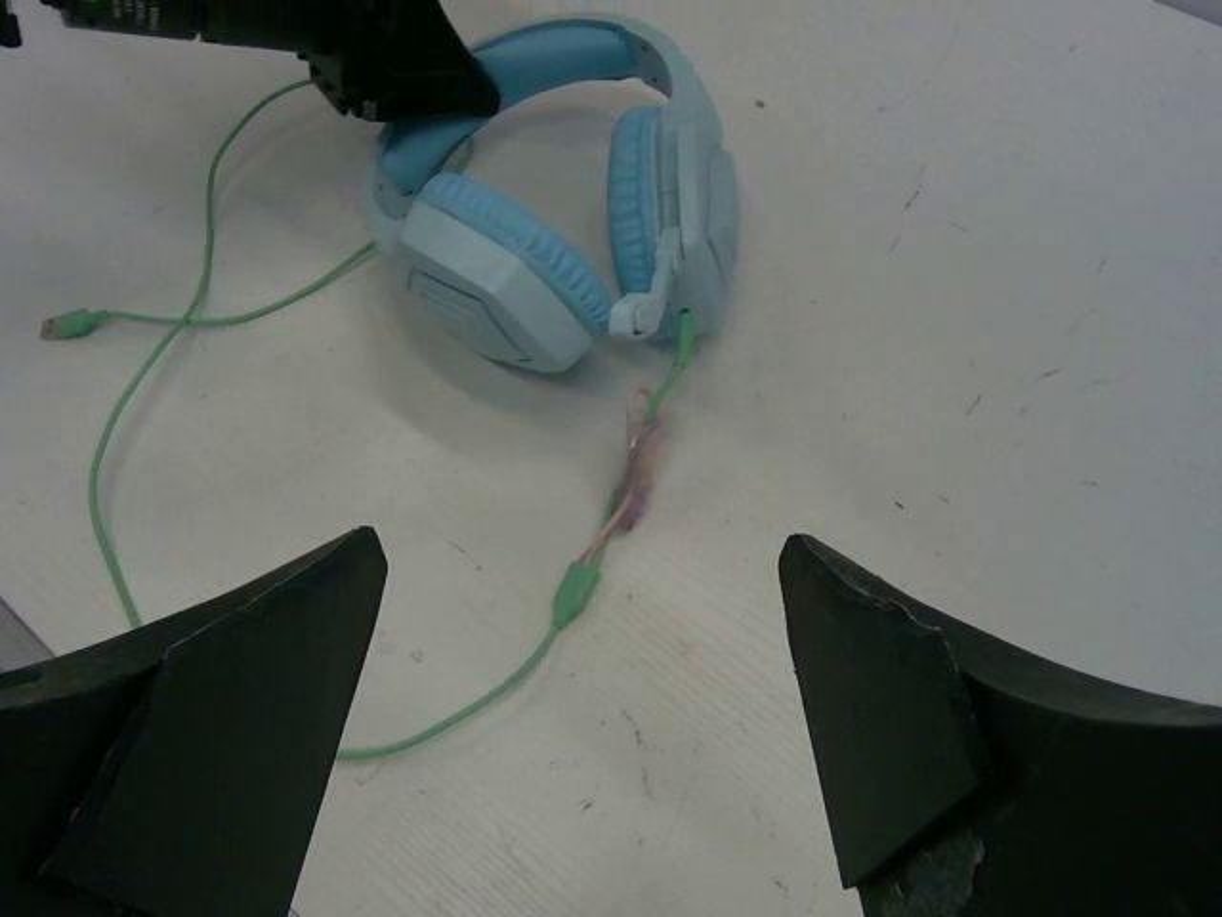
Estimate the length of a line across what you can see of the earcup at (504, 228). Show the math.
Real size: about 9.4 cm
Endpoints: (437, 176), (610, 311)
Size in the image = sqrt((610 - 437)^2 + (311 - 176)^2) = 219 px
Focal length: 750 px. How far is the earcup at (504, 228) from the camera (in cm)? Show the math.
Depth = focal length * real size / size in the image = 750 * 9.4 / 219 = 32.2 cm
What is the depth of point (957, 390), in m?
0.37
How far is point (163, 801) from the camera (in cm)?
7.8
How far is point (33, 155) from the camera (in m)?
0.47
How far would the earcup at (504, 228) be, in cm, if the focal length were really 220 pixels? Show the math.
Depth = focal length * real size / size in the image = 220 * 9.4 / 219 = 9.4 cm
